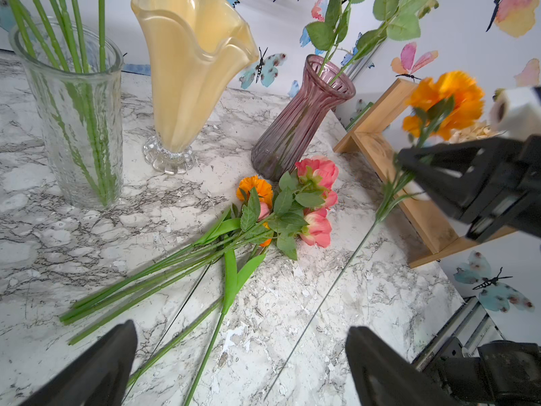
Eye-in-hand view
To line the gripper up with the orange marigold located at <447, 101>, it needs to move 20 cm right.
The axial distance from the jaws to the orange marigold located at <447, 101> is 18 cm.
